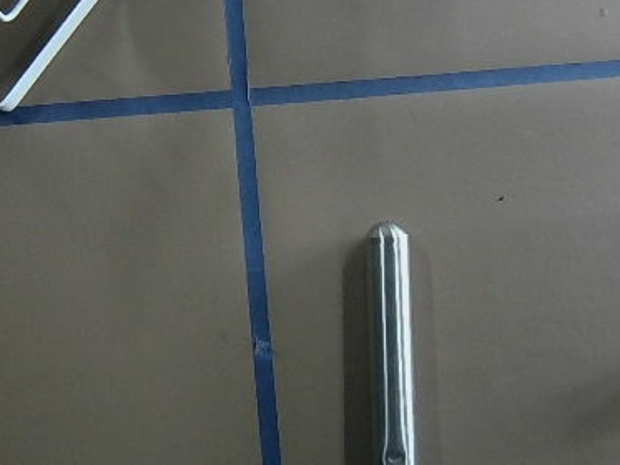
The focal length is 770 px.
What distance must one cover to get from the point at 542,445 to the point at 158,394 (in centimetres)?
20.2

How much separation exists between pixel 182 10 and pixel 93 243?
0.132 meters

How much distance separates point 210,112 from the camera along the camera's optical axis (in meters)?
0.412

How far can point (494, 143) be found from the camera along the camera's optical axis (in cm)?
41.5

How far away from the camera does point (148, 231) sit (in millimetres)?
409

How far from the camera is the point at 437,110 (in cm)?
41.5

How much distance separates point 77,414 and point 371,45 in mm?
247

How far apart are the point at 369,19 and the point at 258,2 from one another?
0.061 meters

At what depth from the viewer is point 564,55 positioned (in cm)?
41.8

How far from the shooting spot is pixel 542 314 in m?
0.412

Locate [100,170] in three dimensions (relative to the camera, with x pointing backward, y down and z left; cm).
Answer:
(-41.0, -3.3, 11.0)

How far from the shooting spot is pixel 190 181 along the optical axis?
0.411 m

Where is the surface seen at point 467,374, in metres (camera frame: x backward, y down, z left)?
(-0.409, 0.075, -0.083)

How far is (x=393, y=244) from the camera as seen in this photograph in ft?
1.294

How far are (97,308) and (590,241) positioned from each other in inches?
10.39

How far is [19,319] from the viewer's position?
406mm

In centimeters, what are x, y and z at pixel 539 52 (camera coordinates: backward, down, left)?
(-41.8, -9.9, -12.6)

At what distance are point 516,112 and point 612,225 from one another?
0.265 ft
